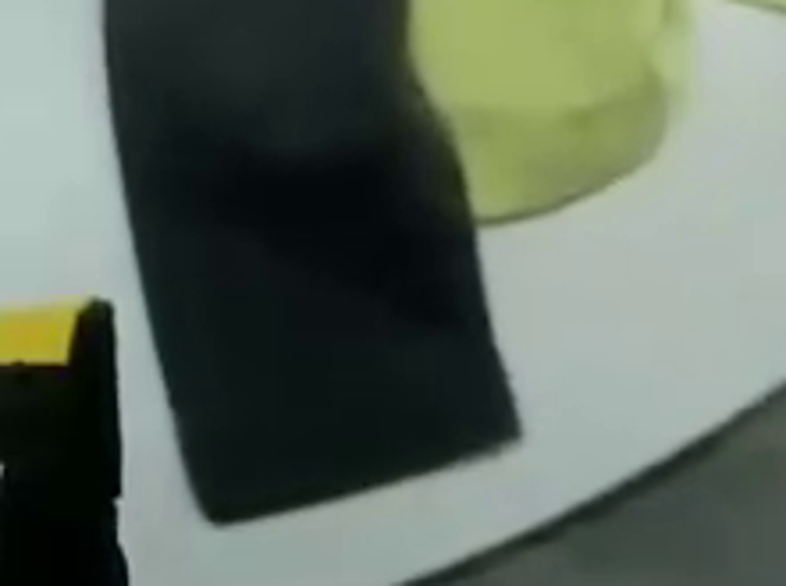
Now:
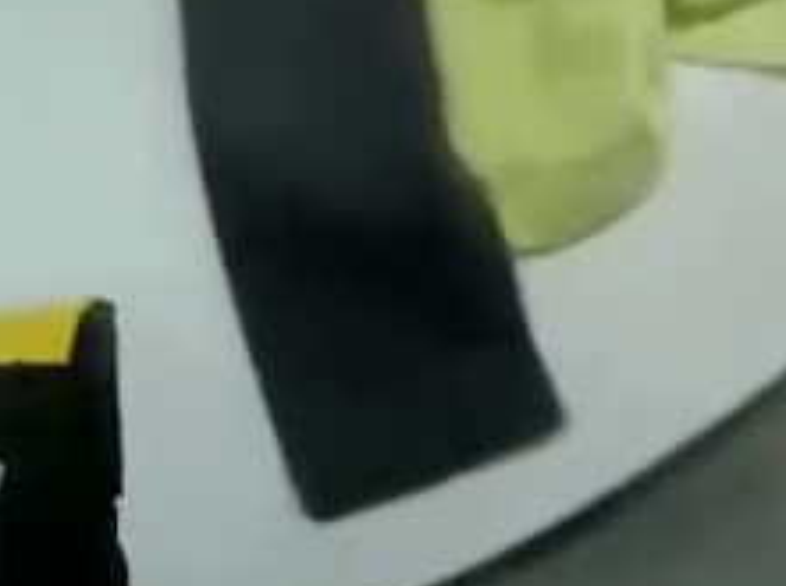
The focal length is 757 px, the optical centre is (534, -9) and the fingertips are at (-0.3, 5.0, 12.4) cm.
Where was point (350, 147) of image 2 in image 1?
[287, 72]
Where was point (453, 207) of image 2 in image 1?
[407, 149]
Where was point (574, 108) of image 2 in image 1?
[571, 39]
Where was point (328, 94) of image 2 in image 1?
[270, 2]
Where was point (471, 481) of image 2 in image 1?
[402, 491]
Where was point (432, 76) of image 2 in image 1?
out of view
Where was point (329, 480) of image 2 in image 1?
[235, 480]
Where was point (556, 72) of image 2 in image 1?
out of view
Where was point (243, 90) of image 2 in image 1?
out of view
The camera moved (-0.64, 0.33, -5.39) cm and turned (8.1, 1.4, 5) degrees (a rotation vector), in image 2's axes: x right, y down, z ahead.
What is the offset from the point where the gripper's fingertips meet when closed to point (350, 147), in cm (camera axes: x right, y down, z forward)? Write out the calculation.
Same point in image 1: (287, 72)
Lens distortion: small
Corrected for the turn = (287, 72) rotated by (-8.1, -1.4, -5) degrees = (272, 207)
Disparity in x = 272 − 350 = -78 px
Pixels from centre = 272 − 534 = -262 px
Depth = (focal length × move right − pixels from centre × move ahead) ÷ disparity = (757 × (-0.64) − (-262) × (-5.39)) ÷ (-78) = (-484.48 − 1412.18) ÷ (-78) = -1896.66 ÷ (-78) = 24.3 cm
Right of the camera ≈ -6.1 cm
Down from the camera ≈ 5.2 cm
From the fingertips = (right, down, depth) − fingertips = (-6.1, 5.2, 24.3) − (-0.3, 5.0, 12.4) = (-5.8, 0.2, 11.9) cm
Would closing now pinch that exact spot? no
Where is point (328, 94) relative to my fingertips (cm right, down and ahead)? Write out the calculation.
Same point in image 1: (270, 2)
Lens distortion: small
Corrected for the turn = (270, 2) rotated by (-8.1, -1.4, -5) degrees = (252, 135)
Disparity in x = 252 − 328 = -76 px
Pixels from centre = 252 − 534 = -282 px
Depth = (focal length × move right − pixels from centre × move ahead) ÷ disparity = (757 × (-0.64) − (-282) × (-5.39)) ÷ (-76) = (-484.48 − 1519.98) ÷ (-76) = -2004.46 ÷ (-76) = 26.4 cm
Right of the camera ≈ -7.4 cm
Down from the camera ≈ 3.7 cm
From the fingertips = (right, down, depth) − fingertips = (-7.4, 3.7, 26.4) − (-0.3, 5.0, 12.4) = (-7.1, -1.3, 14.0) cm
Would closing now pinch that exact spot? no
